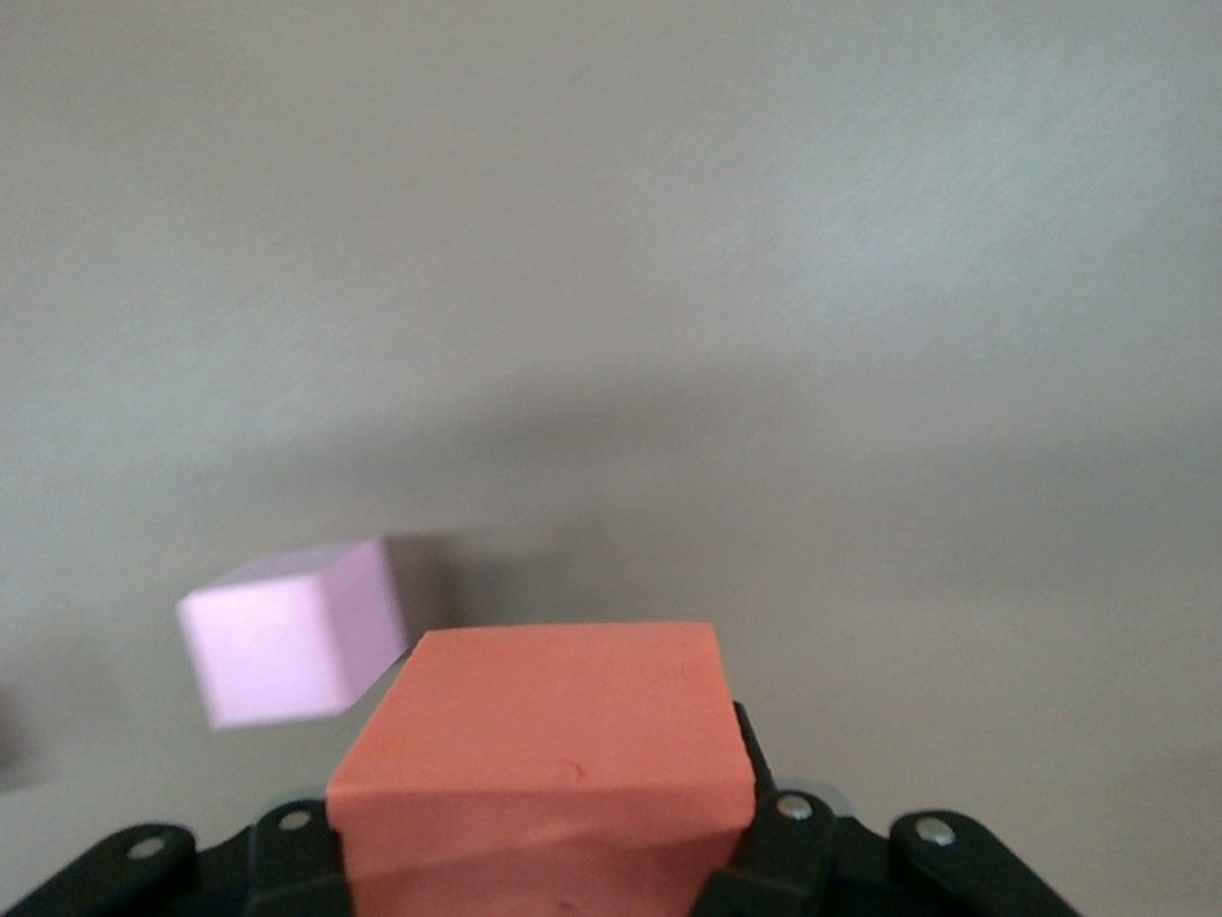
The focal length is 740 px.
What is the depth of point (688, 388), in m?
0.316
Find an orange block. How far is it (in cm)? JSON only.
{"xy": [558, 768], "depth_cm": 10.8}
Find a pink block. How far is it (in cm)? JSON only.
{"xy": [291, 635], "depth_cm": 29.3}
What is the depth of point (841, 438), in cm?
31.1
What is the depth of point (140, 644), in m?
0.383
